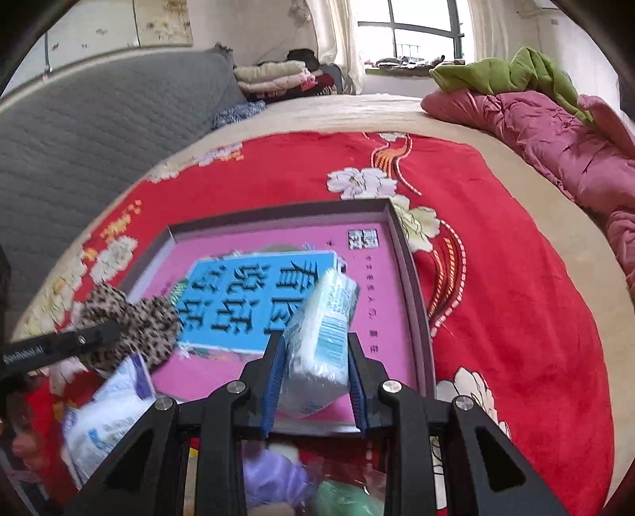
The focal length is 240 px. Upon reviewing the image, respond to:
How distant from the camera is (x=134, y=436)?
44mm

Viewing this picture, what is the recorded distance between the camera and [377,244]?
241 millimetres

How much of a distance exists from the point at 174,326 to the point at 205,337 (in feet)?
0.12

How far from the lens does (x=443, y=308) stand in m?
0.18

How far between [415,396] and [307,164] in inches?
16.15

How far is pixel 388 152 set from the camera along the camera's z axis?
1.301 feet

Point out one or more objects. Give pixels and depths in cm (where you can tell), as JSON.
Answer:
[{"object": "tray", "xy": [413, 278], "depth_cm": 16.9}, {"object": "green cloth", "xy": [508, 72]}, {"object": "pink quilt", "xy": [556, 135]}]

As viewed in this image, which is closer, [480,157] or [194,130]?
[480,157]

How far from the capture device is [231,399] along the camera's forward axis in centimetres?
6.7

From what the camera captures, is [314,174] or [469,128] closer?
[314,174]

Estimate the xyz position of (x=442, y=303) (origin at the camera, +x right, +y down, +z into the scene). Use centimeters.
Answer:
(10.5, 2.1, 18.1)

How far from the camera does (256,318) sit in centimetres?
19.8

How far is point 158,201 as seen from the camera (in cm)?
41.1

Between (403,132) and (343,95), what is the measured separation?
113.9 cm

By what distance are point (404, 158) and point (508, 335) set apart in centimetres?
34.3

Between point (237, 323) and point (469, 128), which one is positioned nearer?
point (237, 323)

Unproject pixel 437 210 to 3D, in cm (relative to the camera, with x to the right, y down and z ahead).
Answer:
(14.8, -8.1, 26.1)

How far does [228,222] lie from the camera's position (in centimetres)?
29.1
